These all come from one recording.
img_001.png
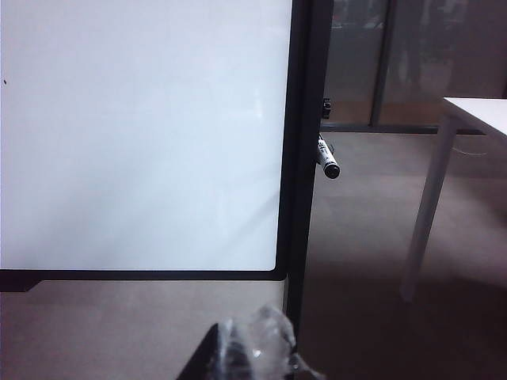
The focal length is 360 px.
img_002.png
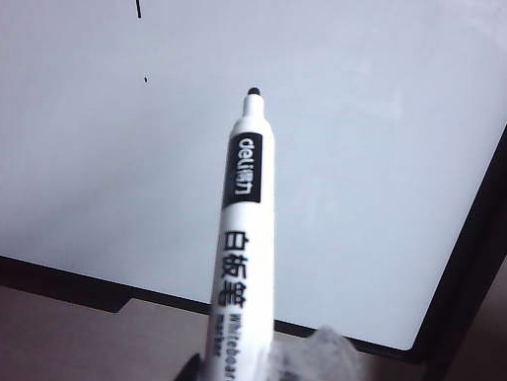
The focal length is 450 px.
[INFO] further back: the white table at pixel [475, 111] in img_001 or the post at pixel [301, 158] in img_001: the white table
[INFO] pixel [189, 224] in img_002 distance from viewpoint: 44.6 centimeters
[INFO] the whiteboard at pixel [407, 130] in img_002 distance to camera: 34.7 centimeters
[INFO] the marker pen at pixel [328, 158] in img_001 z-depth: 37.2 centimeters
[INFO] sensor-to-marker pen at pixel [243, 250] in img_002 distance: 10.2 centimeters
